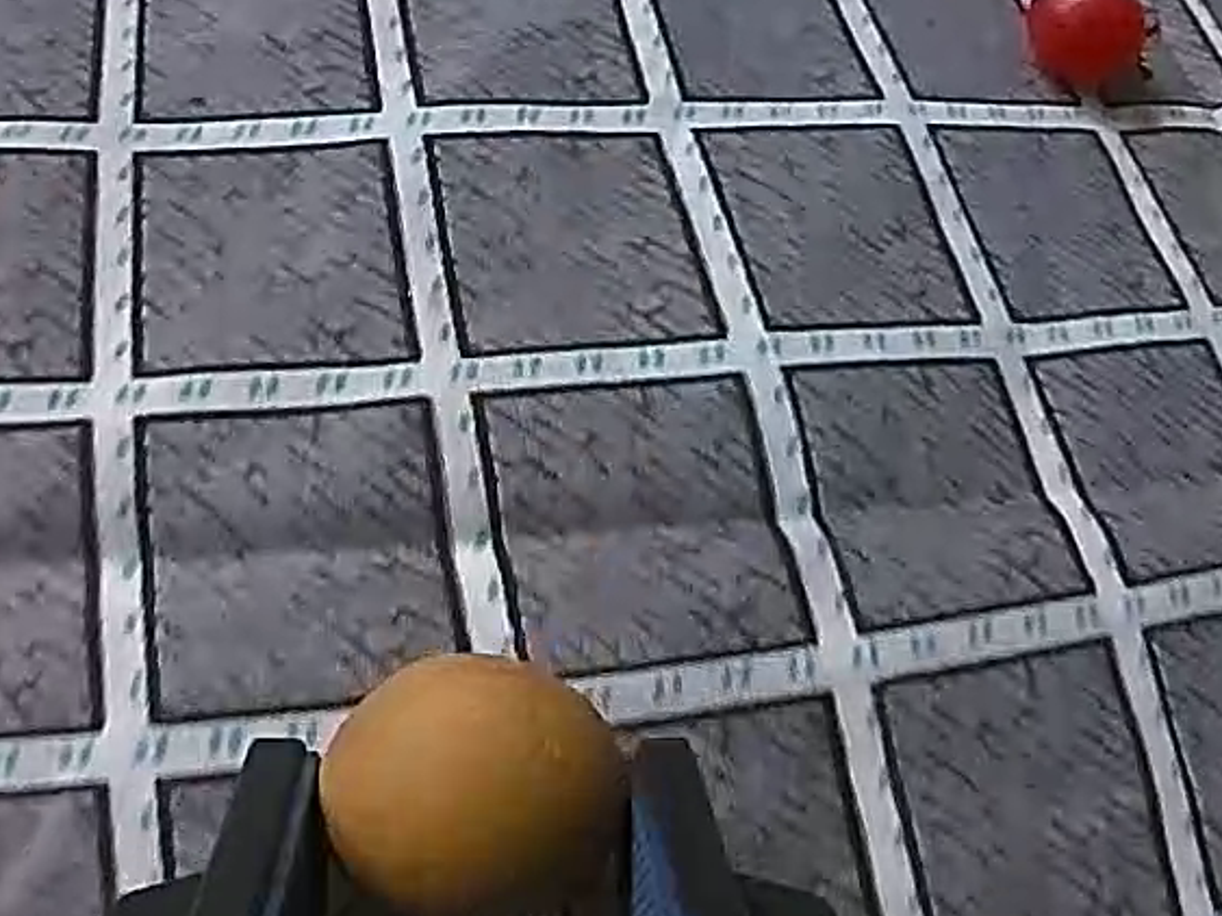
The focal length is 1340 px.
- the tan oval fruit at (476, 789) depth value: 10.4 cm
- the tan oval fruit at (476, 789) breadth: 2.4 cm
